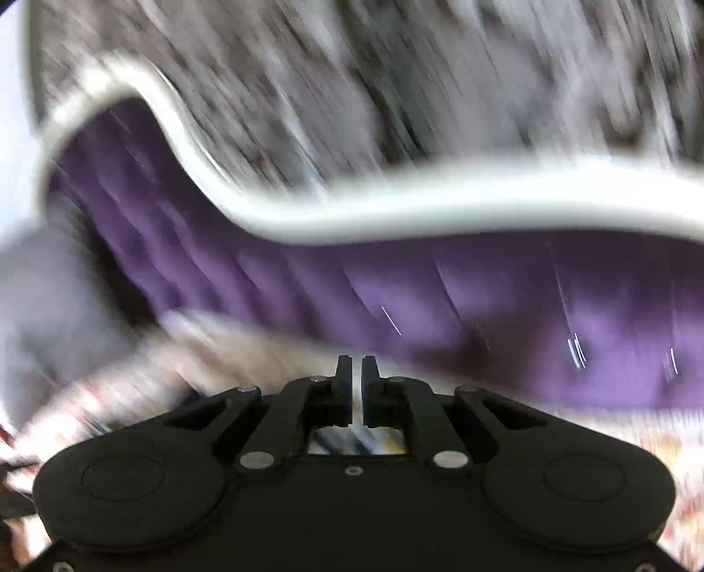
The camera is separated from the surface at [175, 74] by three hundred eighty-seven millimetres.
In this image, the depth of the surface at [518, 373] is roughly two hundred forty-four millimetres.
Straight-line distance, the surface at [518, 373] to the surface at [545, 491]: two hundred twenty-nine millimetres.
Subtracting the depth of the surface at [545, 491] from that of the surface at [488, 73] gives one hundred forty millimetres.
